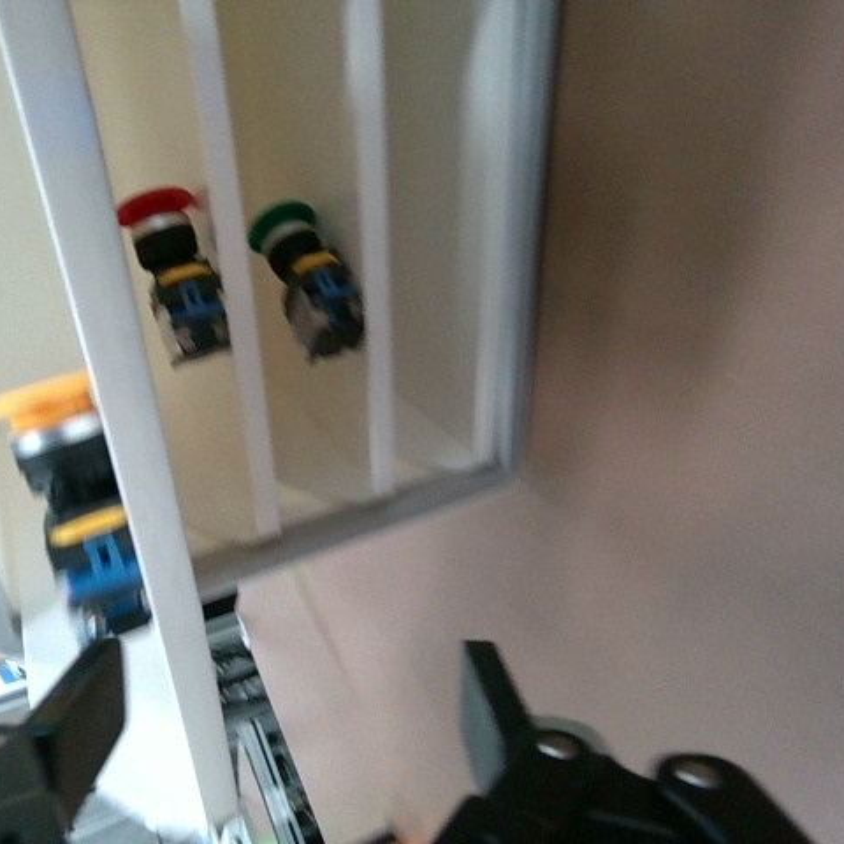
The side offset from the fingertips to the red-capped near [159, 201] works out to 0.069 metres to the left.
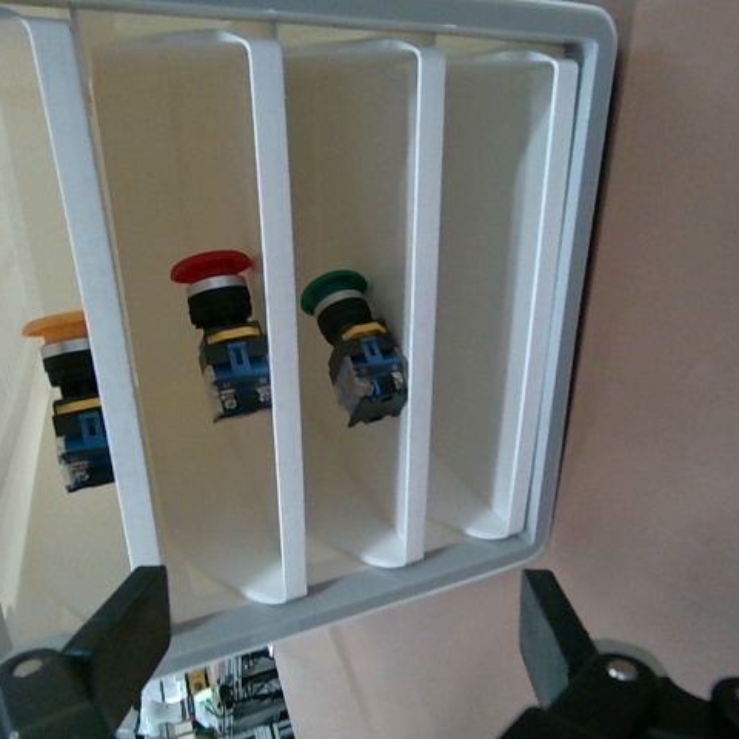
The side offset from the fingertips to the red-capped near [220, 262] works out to 0.065 metres to the left.
